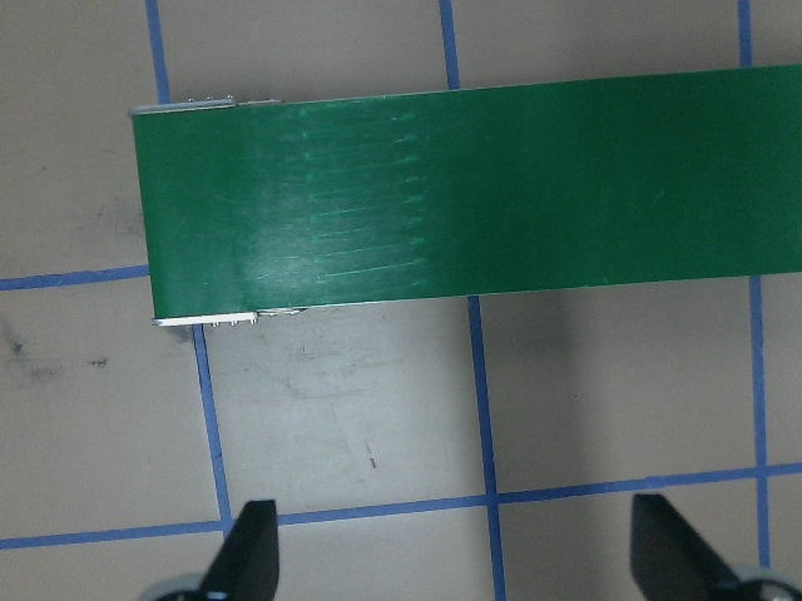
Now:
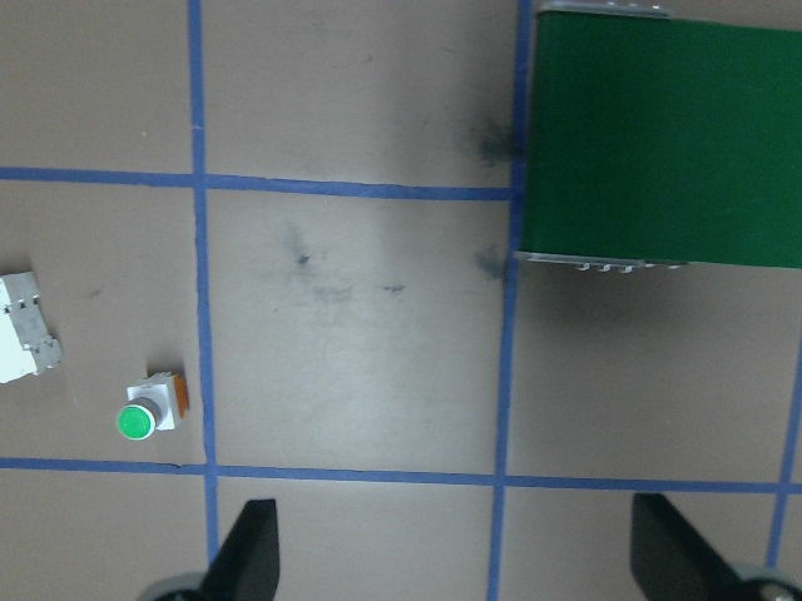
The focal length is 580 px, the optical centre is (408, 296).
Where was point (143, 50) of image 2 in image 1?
out of view
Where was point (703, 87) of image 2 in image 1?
[276, 158]
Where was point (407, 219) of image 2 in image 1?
[99, 300]
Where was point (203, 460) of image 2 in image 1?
out of view
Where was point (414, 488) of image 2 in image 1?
[151, 543]
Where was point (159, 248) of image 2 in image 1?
out of view
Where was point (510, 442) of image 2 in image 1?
[229, 488]
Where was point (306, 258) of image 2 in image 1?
[19, 346]
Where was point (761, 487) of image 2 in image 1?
[472, 503]
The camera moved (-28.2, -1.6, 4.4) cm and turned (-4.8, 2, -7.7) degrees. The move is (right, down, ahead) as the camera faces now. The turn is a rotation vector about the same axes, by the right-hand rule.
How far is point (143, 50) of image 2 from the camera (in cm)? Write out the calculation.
In image 1: out of view, so can't triangulate
Estimated depth ≈ 42.7 cm
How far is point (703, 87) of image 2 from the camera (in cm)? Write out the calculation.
In image 1: (276, 158)
Lens distortion: small
Corrected for the turn = (276, 158) rotated by (4.8, -2, 7.7) degrees = (275, 86)
Parallax in x = 275 - 703 = -428 px
Pixels from centre = 275 - 408 = -133 px
Depth = (focal length × move right - pixels from centre × move ahead) / parallax = (580 × (-28.2) - (-133) × 4.4) / (-428) = (-16356 - (-585.2)) / (-428) = -15770.8 / (-428) = 36.8 cm
